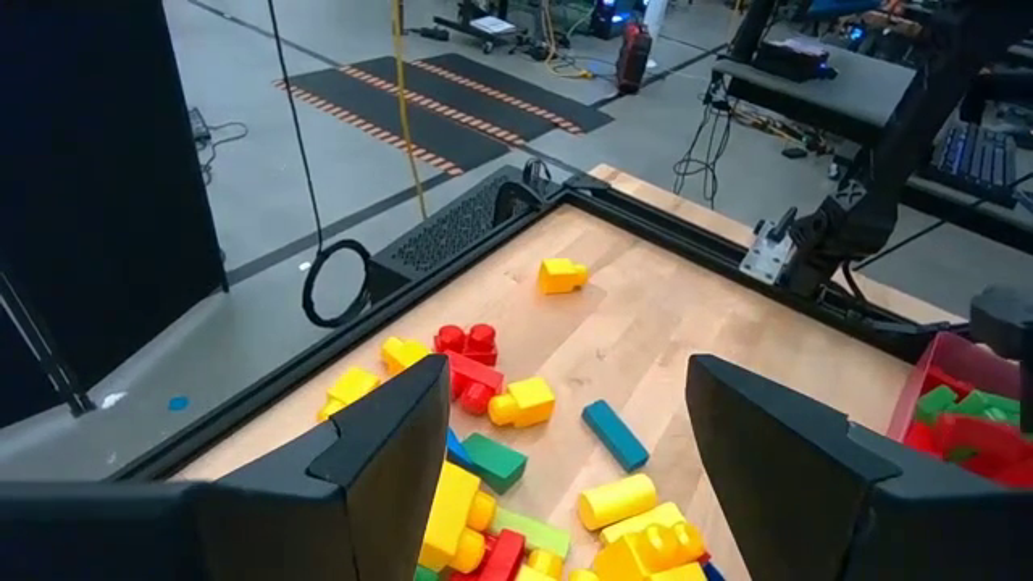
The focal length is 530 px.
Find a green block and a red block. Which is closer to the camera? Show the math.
Green block: at (501, 462), depth ≈ 44.1 cm
Red block: at (507, 547), depth ≈ 37.1 cm
Compare the depths: 37.1 < 44.1
Closer: red block
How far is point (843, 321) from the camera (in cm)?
68.4
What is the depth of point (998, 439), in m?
0.486
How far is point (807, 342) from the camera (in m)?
0.659
